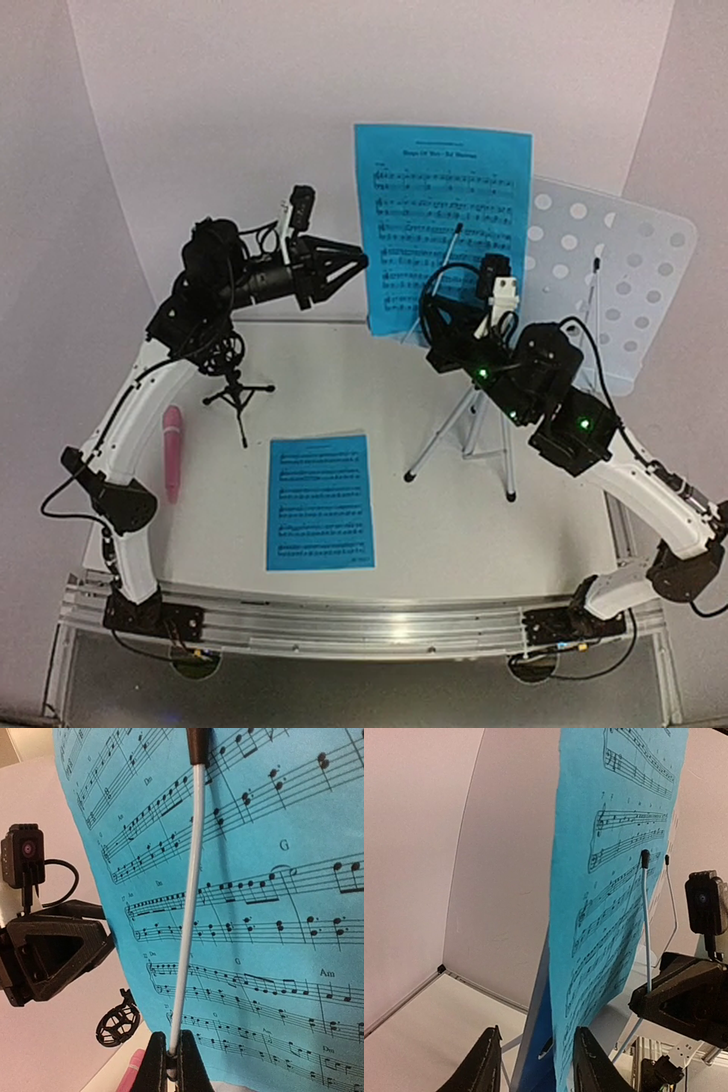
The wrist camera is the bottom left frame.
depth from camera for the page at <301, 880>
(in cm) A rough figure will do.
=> 7
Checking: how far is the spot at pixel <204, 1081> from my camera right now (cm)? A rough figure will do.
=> 6
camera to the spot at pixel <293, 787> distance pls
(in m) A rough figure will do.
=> 0.06
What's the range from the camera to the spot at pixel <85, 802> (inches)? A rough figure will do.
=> 5
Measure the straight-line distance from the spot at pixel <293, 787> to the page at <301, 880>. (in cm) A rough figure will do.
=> 3
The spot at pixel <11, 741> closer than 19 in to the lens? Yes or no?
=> No
